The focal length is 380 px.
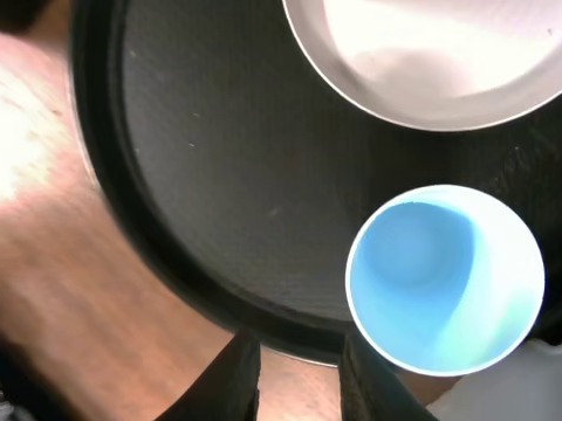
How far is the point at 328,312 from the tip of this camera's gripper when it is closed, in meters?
0.151

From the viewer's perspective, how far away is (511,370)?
0.684 feet

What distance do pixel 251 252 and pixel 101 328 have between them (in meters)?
0.121

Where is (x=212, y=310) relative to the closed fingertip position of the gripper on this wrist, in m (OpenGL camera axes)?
(-0.046, -0.028, -0.143)

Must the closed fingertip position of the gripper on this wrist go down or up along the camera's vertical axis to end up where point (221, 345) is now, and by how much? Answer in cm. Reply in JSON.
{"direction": "down", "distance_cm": 5.6}

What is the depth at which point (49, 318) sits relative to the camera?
0.273m

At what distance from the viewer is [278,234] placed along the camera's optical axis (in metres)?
0.241

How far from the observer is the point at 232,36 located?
0.236 m

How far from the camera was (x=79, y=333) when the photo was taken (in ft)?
0.889

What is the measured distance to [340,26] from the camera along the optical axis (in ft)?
0.733

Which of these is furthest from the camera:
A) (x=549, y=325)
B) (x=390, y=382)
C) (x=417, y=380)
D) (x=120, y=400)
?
(x=120, y=400)

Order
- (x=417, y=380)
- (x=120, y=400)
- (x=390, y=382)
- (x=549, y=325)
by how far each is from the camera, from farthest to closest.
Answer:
(x=120, y=400) → (x=417, y=380) → (x=549, y=325) → (x=390, y=382)

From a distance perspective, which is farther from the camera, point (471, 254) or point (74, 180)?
point (74, 180)

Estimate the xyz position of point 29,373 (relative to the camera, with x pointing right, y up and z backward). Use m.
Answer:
(-0.180, -0.117, -0.279)

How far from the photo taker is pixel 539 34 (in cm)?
20.6

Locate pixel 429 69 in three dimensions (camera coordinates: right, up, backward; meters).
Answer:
(0.087, 0.083, -0.218)

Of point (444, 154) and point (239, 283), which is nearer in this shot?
point (444, 154)

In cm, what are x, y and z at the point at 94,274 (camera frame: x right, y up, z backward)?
(-12.8, -4.4, -26.6)

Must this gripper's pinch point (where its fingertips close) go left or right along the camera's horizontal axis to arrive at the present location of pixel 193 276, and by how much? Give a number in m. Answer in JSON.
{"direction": "left", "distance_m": 0.060}

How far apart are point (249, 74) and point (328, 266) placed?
0.129 m

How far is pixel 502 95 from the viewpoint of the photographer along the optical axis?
20.9 cm

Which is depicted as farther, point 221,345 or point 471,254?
point 221,345

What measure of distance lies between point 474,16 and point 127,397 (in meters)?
0.332

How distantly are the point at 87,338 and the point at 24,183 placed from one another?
116mm

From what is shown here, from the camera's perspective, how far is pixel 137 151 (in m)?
0.251

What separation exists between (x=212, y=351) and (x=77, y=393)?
0.106 metres

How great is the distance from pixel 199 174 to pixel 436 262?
0.156 meters
